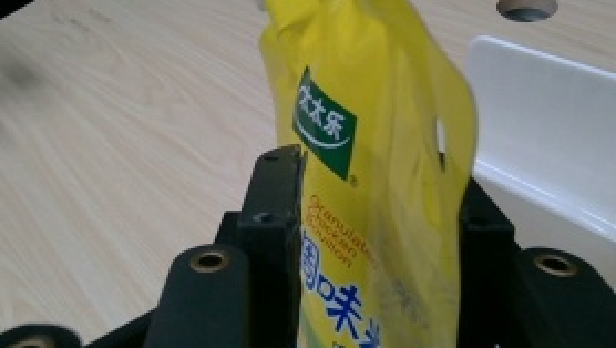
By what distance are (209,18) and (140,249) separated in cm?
27.8

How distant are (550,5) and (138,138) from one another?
0.374 metres

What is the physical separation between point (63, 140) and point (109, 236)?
0.438 feet

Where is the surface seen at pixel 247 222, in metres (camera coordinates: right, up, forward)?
(-0.010, -0.008, 0.077)

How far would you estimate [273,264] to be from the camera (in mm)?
77

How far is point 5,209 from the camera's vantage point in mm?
382

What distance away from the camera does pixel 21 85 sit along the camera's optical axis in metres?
0.500

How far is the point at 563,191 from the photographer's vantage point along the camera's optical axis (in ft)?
0.917

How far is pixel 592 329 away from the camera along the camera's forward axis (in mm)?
59

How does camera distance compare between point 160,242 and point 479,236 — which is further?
point 160,242

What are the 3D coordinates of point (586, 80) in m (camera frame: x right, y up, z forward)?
(0.134, 0.045, 0.229)

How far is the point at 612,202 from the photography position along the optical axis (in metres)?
0.262

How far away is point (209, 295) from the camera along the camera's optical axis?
64 millimetres

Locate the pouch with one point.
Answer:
(364, 174)

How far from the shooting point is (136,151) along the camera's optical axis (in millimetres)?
394

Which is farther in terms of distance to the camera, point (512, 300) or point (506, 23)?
point (506, 23)

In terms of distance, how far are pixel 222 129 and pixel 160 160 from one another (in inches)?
2.15

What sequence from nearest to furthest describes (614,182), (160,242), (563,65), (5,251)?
(563,65) → (614,182) → (160,242) → (5,251)
